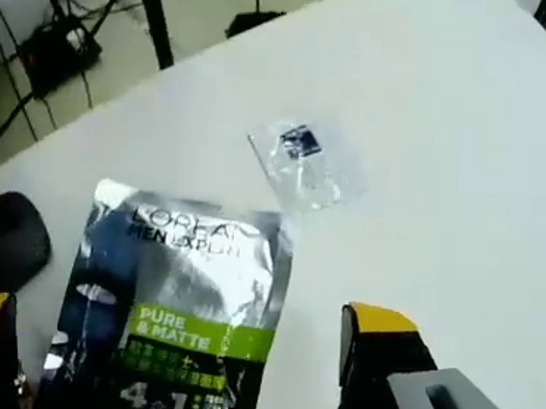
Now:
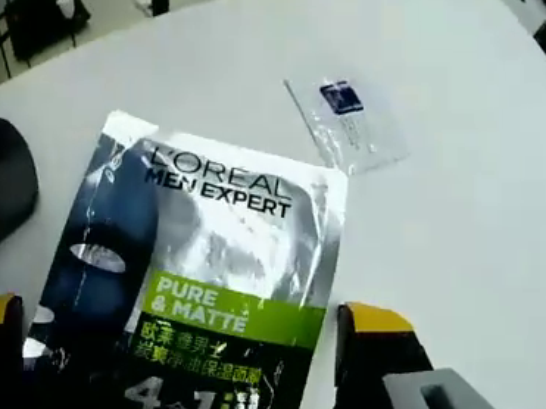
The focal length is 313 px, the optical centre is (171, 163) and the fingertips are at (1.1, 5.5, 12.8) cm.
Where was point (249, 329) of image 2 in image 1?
[211, 346]
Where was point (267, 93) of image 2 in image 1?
[230, 147]
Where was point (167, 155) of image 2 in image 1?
[144, 213]
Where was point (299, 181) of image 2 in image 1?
[253, 227]
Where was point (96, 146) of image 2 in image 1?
[91, 209]
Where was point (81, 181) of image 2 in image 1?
[81, 237]
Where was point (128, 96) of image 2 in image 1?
[115, 163]
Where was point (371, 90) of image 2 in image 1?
[331, 130]
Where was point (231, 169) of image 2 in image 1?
[196, 221]
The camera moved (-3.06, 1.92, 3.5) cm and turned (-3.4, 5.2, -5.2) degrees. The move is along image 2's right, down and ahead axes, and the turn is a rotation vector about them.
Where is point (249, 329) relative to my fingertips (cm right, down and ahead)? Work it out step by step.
Same point in image 1: (211, 346)
Lens distortion: noticeable, but triangulation still works here
With the camera's turn undone = (211, 346) rotated by (3.4, -5.2, 5.2) degrees = (166, 323)
Shift in x = 166 − 249 = -83 px
Pixels from centre = 166 − 171 = -5 px
Depth = (focal length × move right − pixels from centre × move ahead) / shift = (313 × (-3.06) − (-5) × 3.5) / (-83) = (-957.78 − (-17.5)) / (-83) = -940.28 / (-83) = 11.3 cm
Right of the camera ≈ 3.2 cm
Down from the camera ≈ 6.8 cm
Offset = (right, down, depth) − fingertips = (3.2, 6.8, 11.3) − (1.1, 5.5, 12.8) = (2.1, 1.3, -1.5) cm
Between the fingers? maybe
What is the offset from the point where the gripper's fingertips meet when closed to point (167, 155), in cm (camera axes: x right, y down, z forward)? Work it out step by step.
Same point in image 1: (144, 213)
Lens distortion: small
With the camera's turn undone = (144, 213) rotated by (3.4, -5.2, 5.2) degrees = (112, 191)
Shift in x = 112 − 167 = -55 px
Pixels from centre = 112 − 171 = -59 px
Depth = (focal length × move right − pixels from centre × move ahead) / shift = (313 × (-3.06) − (-59) × 3.5) / (-55) = (-957.78 − (-206.5)) / (-55) = -751.28 / (-55) = 13.7 cm
Right of the camera = (x − centre x) × depth / focal length = (167 − 171) × 13.7 / 313 = -0.2 cm
Down from the camera = (y − centre y) × depth / focal length = (155 − 163) × 13.7 / 313 = -0.4 cm
Offset = (right, down, depth) − fingertips = (-0.2, -0.4, 13.7) − (1.1, 5.5, 12.8) = (-1.3, -5.9, 0.9) cm
Between the fingers? no
